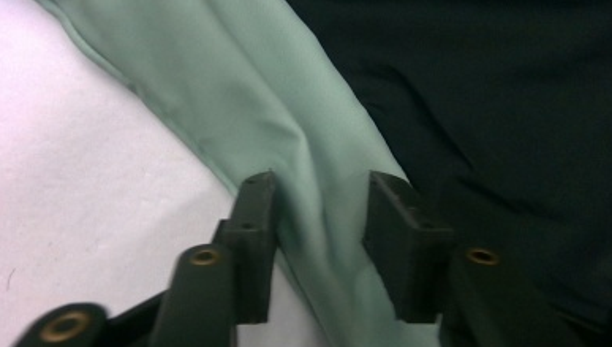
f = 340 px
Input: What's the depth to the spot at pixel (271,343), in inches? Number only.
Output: 4.3
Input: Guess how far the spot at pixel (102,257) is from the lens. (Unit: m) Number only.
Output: 0.108
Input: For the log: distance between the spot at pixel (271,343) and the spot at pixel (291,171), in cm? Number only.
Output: 5.5
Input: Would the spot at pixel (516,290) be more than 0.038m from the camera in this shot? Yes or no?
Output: Yes
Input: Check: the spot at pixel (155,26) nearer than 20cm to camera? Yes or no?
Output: Yes
